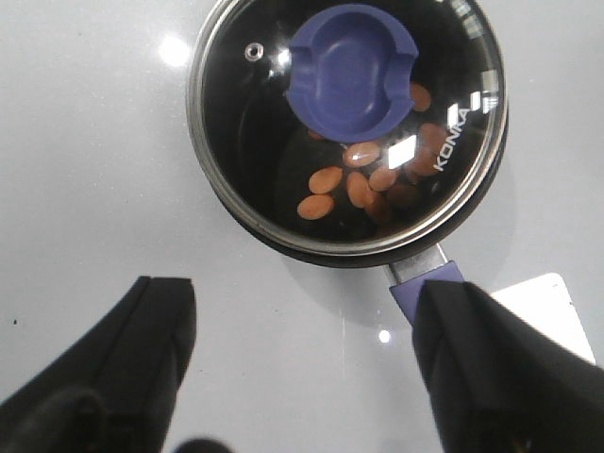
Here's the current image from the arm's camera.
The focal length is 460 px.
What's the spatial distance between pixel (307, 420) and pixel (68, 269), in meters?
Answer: Around 0.201 meters.
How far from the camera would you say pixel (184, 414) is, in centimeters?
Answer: Approximately 32.6 centimeters.
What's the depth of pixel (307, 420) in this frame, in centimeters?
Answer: The camera is 32.6 centimeters from pixel (307, 420).
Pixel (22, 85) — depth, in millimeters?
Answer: It's roughly 349 millimeters from the lens.
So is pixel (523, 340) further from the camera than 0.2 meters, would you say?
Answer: no
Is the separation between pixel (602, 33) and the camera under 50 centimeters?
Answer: yes
